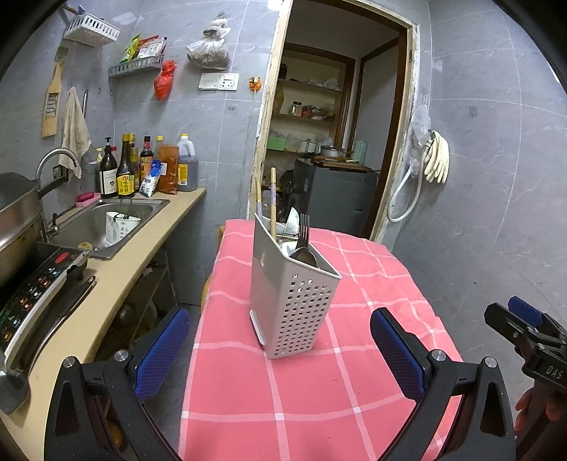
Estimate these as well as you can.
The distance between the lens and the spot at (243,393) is 21.3 centimeters.
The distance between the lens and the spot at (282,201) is 201.1 centimeters.
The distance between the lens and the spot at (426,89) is 73.0 centimeters.
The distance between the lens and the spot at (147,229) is 51.9 centimeters.
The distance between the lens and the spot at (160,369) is 7.0 centimeters.
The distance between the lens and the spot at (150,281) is 84.5 centimeters.
